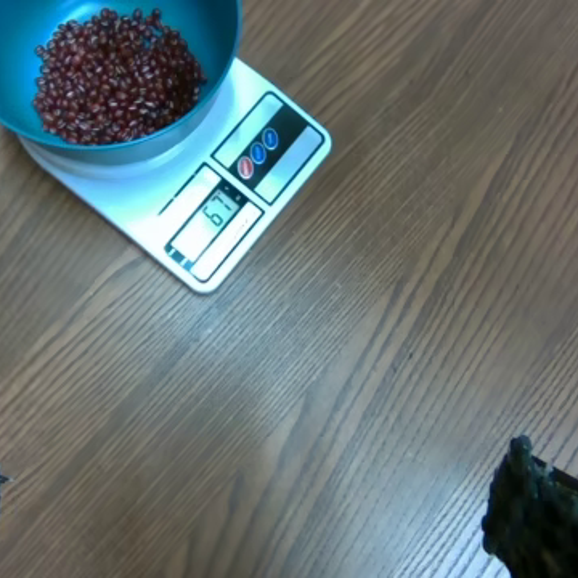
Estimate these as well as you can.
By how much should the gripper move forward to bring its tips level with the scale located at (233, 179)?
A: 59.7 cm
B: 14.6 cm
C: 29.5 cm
C
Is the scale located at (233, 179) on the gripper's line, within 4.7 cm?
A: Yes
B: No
A
